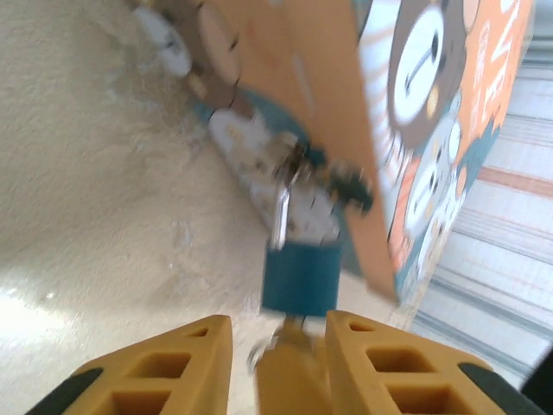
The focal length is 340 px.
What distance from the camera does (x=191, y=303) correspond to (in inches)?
5.95

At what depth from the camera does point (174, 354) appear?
0.071m

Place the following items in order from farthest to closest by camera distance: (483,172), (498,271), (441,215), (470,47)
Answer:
1. (483,172)
2. (498,271)
3. (441,215)
4. (470,47)

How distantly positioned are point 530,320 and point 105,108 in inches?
27.28

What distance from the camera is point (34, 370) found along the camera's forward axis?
0.349 feet

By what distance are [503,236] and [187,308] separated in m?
0.631

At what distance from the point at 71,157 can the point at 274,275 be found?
0.226ft

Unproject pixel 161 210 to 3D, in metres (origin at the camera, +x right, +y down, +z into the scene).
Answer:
(-0.041, 0.002, 0.123)

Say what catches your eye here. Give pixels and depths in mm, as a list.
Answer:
- padlock (298,277): 103 mm
- small metal clasp (282,213): 105 mm

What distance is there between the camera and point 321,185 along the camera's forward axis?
0.329 feet

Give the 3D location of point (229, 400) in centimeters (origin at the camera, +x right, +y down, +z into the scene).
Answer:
(-2.7, 11.9, 20.4)

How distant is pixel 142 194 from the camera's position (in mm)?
115

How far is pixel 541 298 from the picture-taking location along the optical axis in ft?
1.803

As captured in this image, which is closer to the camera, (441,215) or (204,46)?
(204,46)

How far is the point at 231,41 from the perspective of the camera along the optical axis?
77 millimetres

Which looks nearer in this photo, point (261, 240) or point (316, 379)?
point (316, 379)

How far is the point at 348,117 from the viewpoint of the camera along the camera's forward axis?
0.071 metres

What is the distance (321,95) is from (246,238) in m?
0.105
